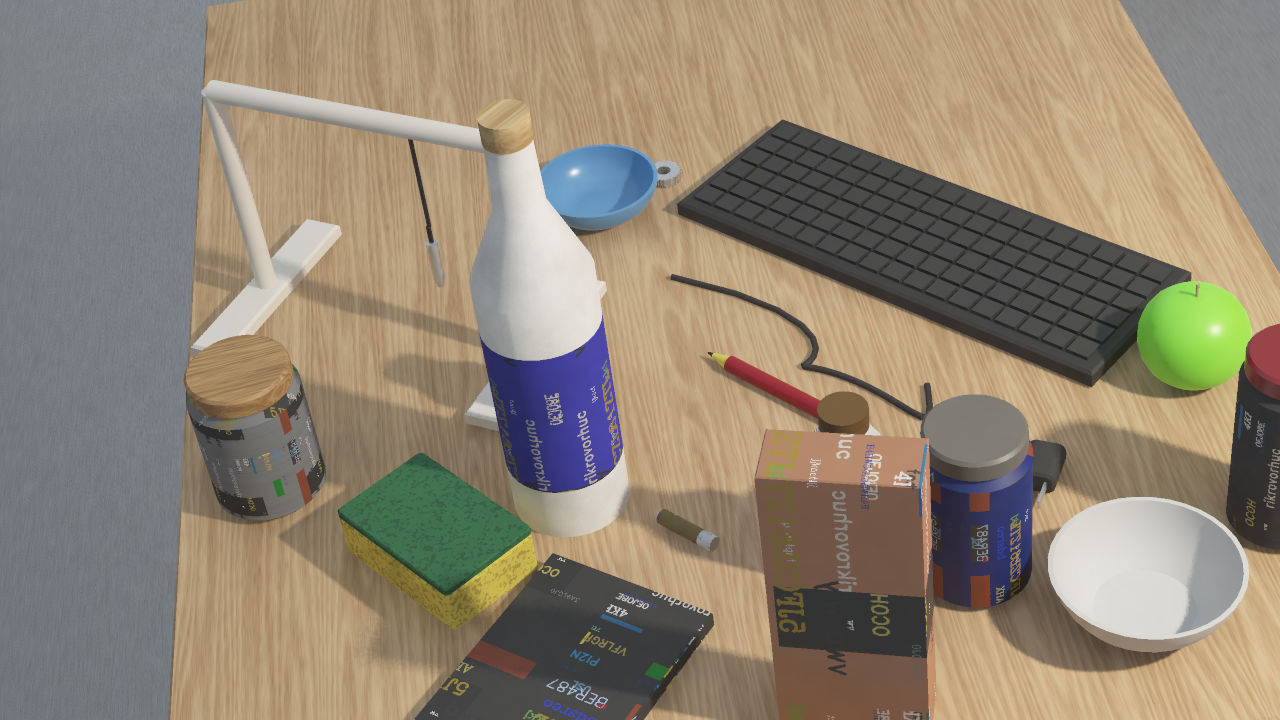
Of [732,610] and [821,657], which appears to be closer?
[821,657]

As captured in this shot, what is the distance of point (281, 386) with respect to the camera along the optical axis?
135.8 cm

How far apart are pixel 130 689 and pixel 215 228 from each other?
2.213 ft

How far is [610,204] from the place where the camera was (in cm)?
163.2

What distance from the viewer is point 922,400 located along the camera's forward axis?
1.43m

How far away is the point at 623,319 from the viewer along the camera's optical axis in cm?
153.2

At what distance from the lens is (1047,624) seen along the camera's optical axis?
1.27 m

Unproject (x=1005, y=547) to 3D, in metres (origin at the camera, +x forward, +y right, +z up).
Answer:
(1.251, 0.214, -0.110)

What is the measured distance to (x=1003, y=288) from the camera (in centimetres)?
148.5

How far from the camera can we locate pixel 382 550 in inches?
52.64

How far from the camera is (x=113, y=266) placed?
2707 millimetres

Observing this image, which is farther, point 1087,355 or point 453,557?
point 1087,355

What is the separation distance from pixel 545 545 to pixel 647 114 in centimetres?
48.3

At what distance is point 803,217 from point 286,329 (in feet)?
1.27

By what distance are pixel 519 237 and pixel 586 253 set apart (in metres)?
0.05

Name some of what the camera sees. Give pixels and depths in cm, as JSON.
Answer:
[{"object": "battery", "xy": [688, 530], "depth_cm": 135.0}, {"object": "jar", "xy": [254, 427], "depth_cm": 135.5}]

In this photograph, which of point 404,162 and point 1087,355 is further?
point 404,162

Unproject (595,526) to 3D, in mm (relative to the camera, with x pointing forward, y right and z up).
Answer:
(1370, -29, -107)
